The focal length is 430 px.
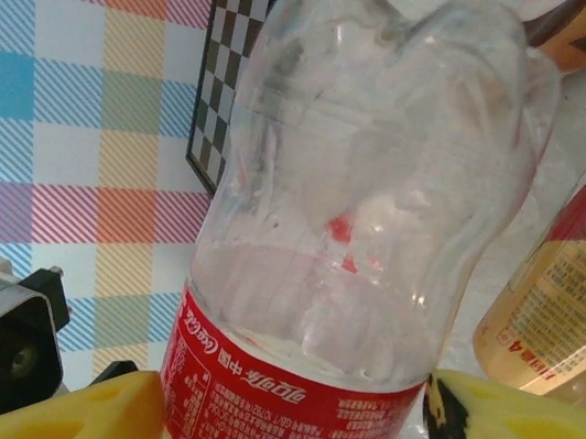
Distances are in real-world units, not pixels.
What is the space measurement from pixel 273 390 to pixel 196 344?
1.8cm

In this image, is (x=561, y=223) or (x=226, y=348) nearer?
(x=226, y=348)

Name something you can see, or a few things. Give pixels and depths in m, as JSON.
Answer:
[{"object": "chessboard", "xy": [227, 74], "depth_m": 0.520}]

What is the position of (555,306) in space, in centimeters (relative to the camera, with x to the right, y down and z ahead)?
(9.7, 3.2, 16.0)

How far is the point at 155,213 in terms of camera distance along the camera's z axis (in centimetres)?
70.1

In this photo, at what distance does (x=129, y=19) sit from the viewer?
2.100 ft

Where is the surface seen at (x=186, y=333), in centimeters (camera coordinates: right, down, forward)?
(-2.2, 2.4, 8.8)

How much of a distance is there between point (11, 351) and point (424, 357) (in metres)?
0.12

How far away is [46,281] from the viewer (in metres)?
0.14

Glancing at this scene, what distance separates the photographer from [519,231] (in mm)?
241

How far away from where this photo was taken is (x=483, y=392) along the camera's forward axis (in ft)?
0.25

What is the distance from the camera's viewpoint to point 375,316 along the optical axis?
83 millimetres

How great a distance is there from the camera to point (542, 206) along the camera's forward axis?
23.1 cm

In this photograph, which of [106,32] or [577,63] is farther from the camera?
[106,32]

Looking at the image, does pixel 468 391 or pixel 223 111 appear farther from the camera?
pixel 223 111

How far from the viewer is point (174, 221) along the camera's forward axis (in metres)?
0.72

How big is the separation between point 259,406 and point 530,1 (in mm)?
202

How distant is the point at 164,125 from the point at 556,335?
0.64 m
